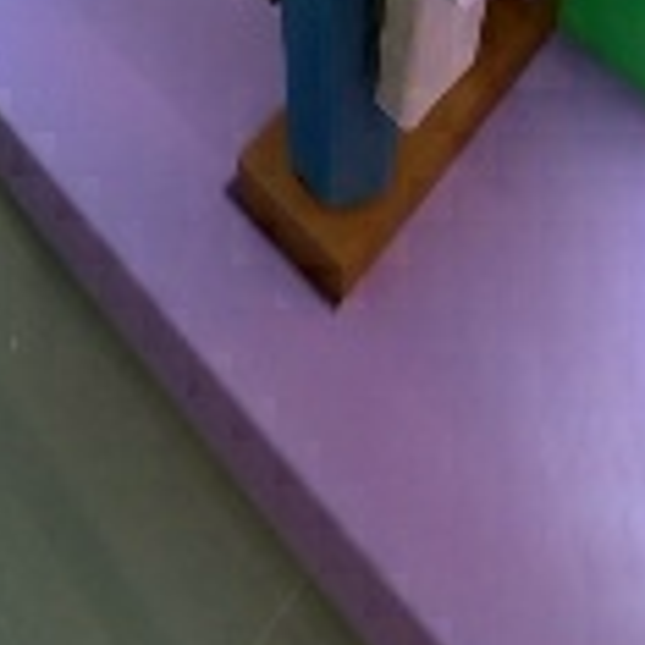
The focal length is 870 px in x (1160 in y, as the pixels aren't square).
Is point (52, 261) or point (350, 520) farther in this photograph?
point (52, 261)

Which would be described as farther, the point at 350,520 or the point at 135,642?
the point at 135,642

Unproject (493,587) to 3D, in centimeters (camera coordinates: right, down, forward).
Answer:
(2.9, 3.3, 15.2)

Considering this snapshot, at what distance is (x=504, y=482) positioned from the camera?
0.520ft

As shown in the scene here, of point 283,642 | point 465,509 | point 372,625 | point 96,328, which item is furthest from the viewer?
point 96,328

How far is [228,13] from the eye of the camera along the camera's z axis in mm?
205

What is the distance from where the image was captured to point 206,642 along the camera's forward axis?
20.4 cm

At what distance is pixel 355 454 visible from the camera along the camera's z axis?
0.532 feet

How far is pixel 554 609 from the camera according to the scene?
150mm

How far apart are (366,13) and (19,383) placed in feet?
0.455

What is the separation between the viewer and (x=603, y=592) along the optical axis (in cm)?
15.0

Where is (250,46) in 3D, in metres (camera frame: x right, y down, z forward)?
(-0.017, -0.049, 0.201)

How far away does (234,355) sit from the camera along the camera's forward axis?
0.171m

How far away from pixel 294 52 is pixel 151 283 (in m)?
0.051

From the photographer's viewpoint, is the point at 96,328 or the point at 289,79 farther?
the point at 96,328

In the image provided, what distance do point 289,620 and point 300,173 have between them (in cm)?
8.0

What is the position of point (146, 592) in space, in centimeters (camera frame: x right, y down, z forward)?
(-4.2, 4.7, 20.9)

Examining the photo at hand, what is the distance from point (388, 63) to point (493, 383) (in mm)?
54

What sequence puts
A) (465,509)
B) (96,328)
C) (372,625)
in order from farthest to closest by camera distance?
1. (96,328)
2. (372,625)
3. (465,509)

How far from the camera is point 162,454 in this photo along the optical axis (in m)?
0.221

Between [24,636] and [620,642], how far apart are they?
0.437 ft

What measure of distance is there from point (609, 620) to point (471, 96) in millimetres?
81

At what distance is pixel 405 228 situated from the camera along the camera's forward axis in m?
0.179
